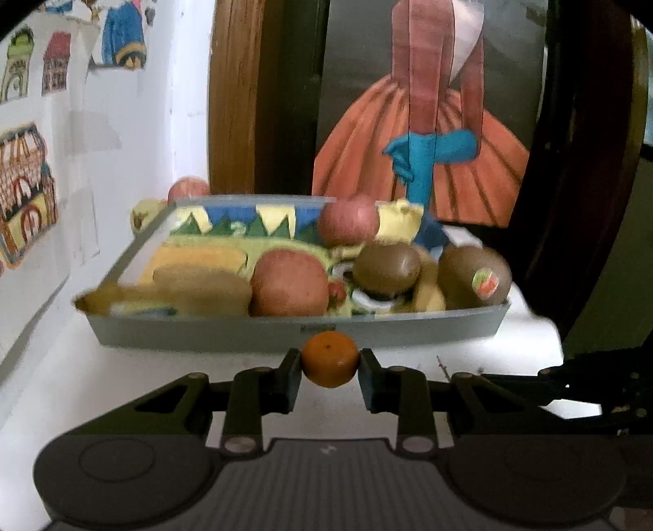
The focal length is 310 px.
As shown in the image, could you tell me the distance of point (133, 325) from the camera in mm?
185

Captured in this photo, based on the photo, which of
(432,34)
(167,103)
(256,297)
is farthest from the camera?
(432,34)

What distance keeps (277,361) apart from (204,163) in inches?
15.12

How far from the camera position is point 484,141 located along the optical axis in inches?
25.60

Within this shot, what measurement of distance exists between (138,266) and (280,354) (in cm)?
18.8

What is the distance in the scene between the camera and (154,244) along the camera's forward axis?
0.314m

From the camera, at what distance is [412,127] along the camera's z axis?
2.060 feet

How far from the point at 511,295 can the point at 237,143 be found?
1.474 feet

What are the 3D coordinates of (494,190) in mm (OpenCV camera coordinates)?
(466, -263, 730)

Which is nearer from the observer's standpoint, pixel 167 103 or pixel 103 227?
pixel 103 227

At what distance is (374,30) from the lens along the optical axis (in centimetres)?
49.0

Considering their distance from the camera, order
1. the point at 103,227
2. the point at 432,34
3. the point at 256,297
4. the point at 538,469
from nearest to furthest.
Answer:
the point at 538,469
the point at 256,297
the point at 103,227
the point at 432,34

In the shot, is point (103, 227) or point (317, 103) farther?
point (317, 103)

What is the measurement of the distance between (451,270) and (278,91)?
22.36 inches

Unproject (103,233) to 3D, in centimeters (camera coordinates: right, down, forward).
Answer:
(-26.1, -5.8, 27.5)

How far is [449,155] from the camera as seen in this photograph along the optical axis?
670 millimetres

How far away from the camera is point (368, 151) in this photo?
25.98 inches

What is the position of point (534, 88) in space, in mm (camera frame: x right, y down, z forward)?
(564, -539, 555)

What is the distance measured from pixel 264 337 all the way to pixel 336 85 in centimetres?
59.9

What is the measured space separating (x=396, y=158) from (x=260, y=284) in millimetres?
599

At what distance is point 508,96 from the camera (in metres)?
0.576

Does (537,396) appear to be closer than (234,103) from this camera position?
Yes

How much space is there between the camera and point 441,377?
211 millimetres
